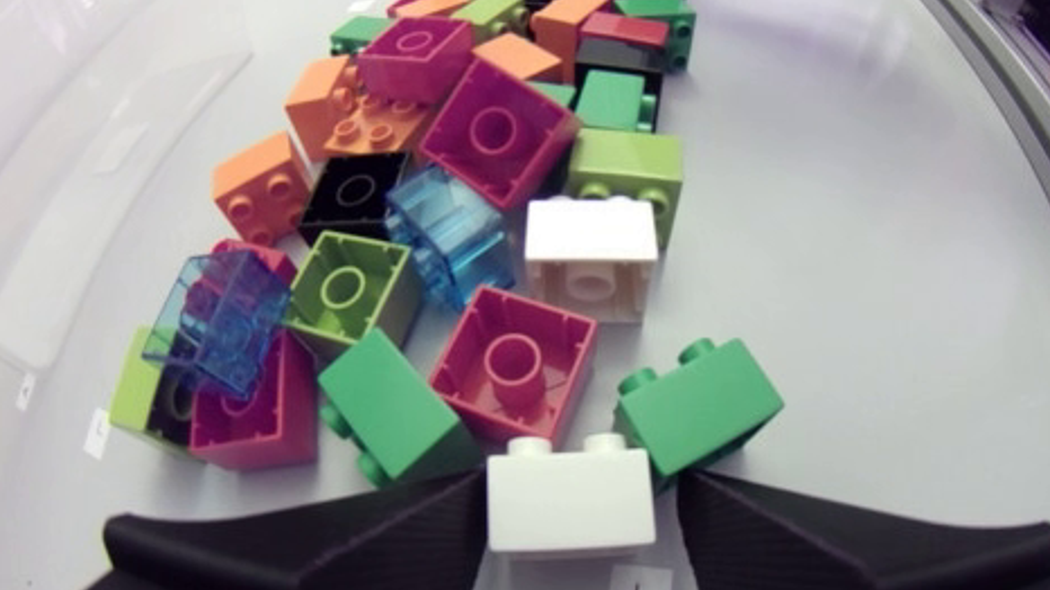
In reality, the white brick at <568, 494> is 20 mm wide.
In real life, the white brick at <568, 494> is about 32 mm long.
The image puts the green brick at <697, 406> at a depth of 103 mm.
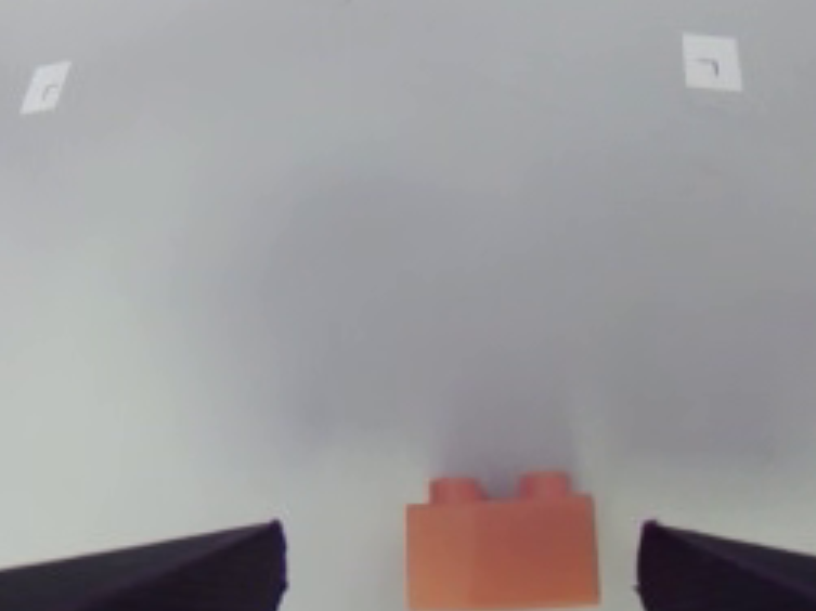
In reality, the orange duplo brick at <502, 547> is 19 mm wide.
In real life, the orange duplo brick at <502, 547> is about 30 mm long.
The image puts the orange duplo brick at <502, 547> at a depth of 118 mm.
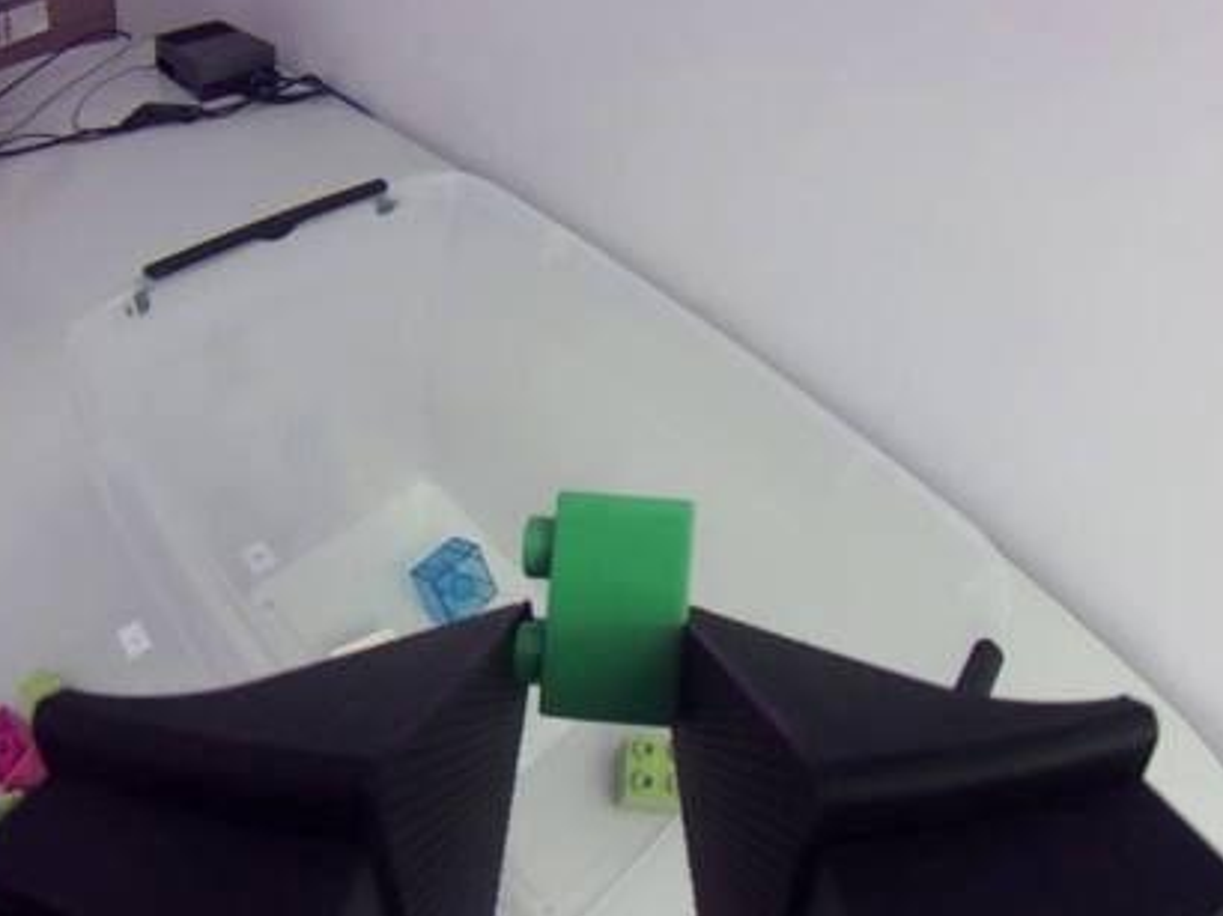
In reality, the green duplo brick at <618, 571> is 19 mm wide.
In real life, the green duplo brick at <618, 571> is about 32 mm long.
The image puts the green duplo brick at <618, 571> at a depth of 93 mm.
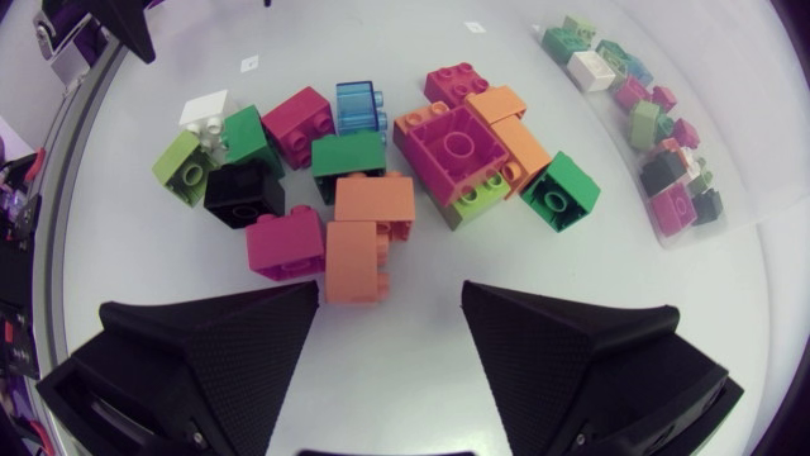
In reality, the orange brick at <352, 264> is 19 mm wide.
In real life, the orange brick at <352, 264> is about 30 mm long.
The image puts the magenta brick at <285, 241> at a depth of 107 mm.
